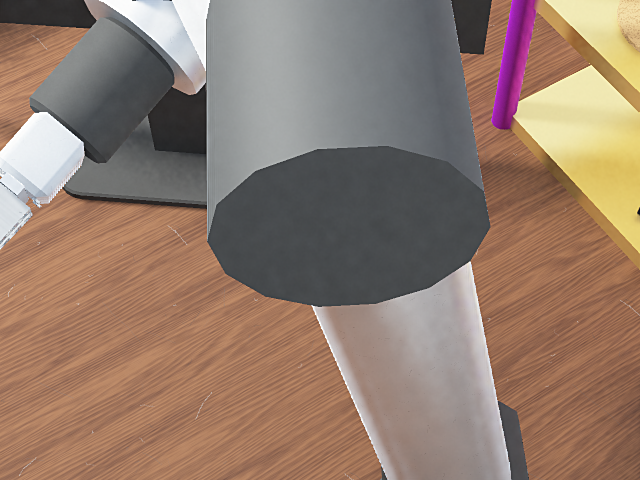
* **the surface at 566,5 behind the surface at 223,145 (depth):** 52 centimeters
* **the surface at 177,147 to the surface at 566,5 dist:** 36 centimeters
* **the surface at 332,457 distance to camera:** 88 centimeters
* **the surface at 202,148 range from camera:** 103 centimeters
